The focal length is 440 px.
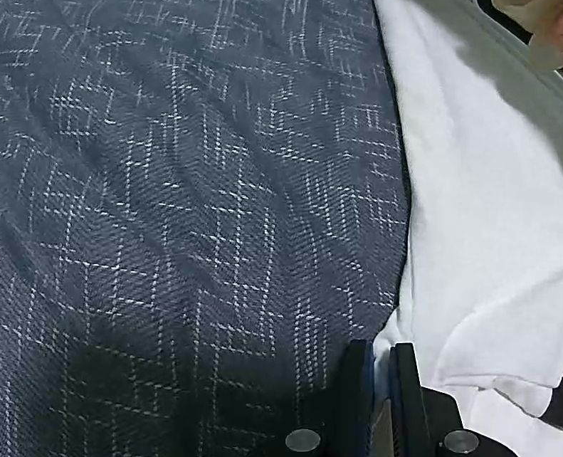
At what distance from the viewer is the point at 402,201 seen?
0.146m

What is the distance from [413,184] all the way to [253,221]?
61mm

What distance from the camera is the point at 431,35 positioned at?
7.47 inches

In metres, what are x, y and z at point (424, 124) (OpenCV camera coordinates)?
(0.055, -0.041, 0.161)

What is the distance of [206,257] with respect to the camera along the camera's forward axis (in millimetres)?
116

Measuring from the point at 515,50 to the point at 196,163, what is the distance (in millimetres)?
201

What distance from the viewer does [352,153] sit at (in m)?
0.149

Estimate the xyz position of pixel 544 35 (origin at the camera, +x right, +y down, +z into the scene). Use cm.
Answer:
(10.3, -8.2, 14.5)

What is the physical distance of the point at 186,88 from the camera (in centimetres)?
13.9

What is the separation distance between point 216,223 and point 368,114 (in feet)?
0.250

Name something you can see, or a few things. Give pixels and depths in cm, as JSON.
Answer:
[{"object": "white shirt", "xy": [505, 208], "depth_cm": 15.2}]

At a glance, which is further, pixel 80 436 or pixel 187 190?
pixel 187 190

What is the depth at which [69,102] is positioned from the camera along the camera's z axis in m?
0.123

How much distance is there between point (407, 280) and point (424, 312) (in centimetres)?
1.2

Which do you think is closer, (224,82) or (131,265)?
(131,265)

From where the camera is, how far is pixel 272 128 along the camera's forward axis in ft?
0.469

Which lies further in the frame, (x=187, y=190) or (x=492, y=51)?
(x=492, y=51)

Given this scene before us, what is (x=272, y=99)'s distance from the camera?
0.149m
